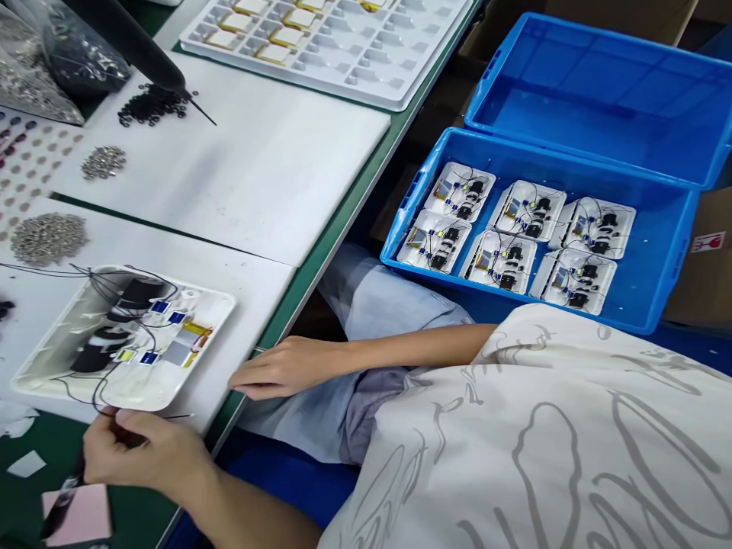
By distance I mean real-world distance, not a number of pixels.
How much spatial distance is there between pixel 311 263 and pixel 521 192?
0.568 meters

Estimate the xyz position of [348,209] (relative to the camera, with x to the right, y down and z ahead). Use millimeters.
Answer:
(-23, -121, 339)

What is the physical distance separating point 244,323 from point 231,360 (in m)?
0.061

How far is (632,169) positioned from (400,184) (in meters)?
0.533

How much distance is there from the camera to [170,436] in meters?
0.291

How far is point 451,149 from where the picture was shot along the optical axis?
0.545 meters

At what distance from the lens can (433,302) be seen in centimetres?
46.7

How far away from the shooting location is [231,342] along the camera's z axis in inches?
12.89

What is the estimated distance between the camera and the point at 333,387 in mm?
462

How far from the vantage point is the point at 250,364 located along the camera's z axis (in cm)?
29.5

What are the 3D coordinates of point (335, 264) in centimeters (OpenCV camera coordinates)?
(-6.1, -2.8, 51.3)

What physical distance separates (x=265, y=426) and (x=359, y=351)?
328mm

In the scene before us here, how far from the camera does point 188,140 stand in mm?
352

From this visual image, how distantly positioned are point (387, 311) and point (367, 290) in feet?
0.218

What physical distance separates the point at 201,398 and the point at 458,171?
0.743 meters

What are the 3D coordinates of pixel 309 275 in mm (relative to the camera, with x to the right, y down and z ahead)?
(-75, 2, 340)

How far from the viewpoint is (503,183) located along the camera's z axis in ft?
1.857

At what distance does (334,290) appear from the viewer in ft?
1.701
